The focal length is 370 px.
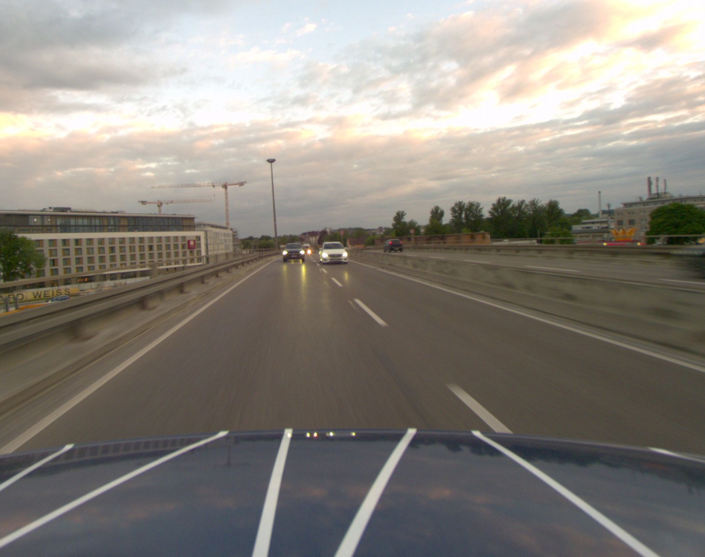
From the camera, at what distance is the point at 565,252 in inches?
899

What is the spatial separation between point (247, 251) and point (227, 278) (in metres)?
10.7

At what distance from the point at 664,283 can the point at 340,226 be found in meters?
38.6

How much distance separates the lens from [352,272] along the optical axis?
63.0 ft

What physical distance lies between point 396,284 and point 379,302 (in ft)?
12.4

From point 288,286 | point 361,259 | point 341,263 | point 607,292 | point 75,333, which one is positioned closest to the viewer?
point 75,333

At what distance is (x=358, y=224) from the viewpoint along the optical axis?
48.6 metres

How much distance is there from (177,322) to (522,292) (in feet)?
27.0

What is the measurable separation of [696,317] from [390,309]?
4867 millimetres

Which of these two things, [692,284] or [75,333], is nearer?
[75,333]

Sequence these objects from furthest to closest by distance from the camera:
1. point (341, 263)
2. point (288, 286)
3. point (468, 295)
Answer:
1. point (341, 263)
2. point (288, 286)
3. point (468, 295)

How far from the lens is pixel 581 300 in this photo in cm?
804

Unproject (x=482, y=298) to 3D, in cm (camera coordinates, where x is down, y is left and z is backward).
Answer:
(47, -324, -1029)

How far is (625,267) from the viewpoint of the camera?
55.5ft

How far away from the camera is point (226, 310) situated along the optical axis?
8972 mm

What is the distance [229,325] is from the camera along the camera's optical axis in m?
7.36

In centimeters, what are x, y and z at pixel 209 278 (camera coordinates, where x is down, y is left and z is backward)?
(3, 559, -1345)

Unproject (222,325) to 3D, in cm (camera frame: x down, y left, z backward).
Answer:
(98, 274, -736)

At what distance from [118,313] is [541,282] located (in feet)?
30.1

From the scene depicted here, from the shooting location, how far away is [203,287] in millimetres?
12104

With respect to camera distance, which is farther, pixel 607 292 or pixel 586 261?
pixel 586 261

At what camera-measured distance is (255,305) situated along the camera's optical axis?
31.7 feet

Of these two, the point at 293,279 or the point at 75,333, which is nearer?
the point at 75,333
